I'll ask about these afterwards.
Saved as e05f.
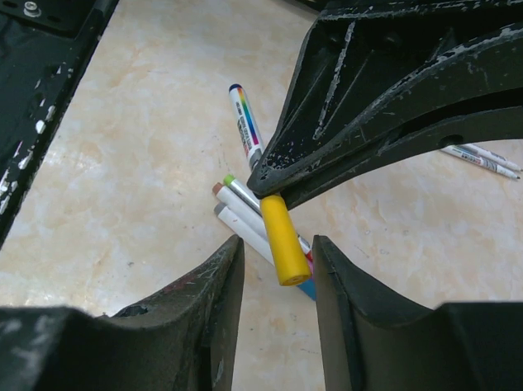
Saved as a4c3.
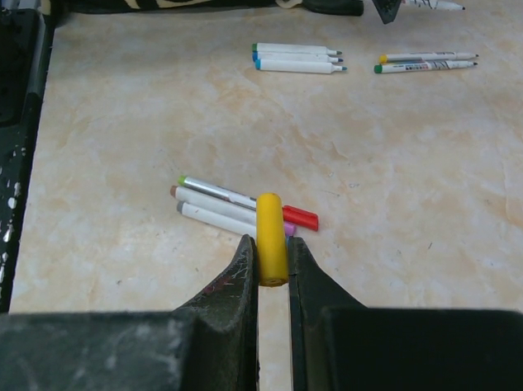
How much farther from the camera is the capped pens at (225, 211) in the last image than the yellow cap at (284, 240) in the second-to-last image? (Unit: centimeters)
19.2 centimetres

